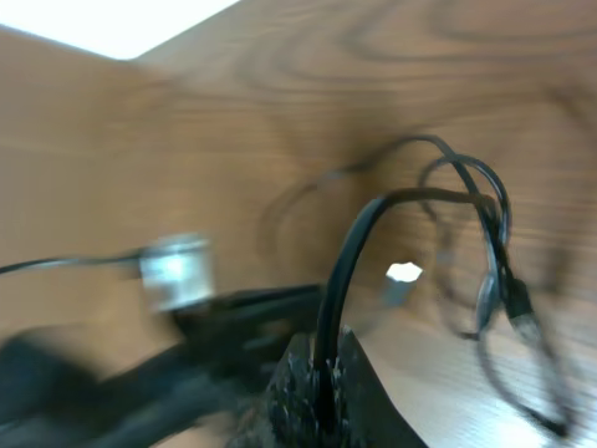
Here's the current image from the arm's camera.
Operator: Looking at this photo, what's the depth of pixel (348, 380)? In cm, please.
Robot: about 7.3 centimetres
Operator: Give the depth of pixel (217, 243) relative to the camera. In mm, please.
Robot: about 568 millimetres
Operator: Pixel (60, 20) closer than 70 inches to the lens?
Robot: yes
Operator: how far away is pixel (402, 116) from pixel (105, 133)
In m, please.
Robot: about 0.781 metres
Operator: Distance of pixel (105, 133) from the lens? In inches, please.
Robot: about 35.8 inches
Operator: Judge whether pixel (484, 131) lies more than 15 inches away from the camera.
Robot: no
